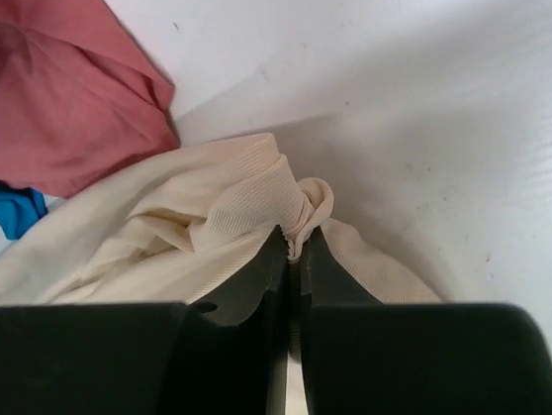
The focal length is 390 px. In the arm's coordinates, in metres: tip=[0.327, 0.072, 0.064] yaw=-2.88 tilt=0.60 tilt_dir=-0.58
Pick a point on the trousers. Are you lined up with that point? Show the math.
Trousers: at (304, 209)
Spot straight below the gripper: (334, 191)
Offset right in the image ≈ 0.000 m
Offset up in the image ≈ 0.006 m, after correcting for the viewing angle (in raw pixels, the point is below the landing spot)
Image right, in the arm's axes = (cos(yaw), sin(yaw)) = (cos(-2.88), sin(-2.88)) = (-0.966, -0.259)
Image up, in the arm's axes = (-sin(yaw), cos(yaw)) = (0.259, -0.966)
Move = offset right * image right + offset up * image up = 0.000 * (-0.966, -0.259) + 0.006 * (0.259, -0.966) = (0.002, -0.006) m
Goal = tip + move = (0.327, 0.072) + (0.002, -0.006) = (0.329, 0.066) m
Distance to move = sqrt(0.002^2 + (-0.006)^2) = 0.006 m
Lined up (within 0.02 m)? 0.006 < 0.02, so yes
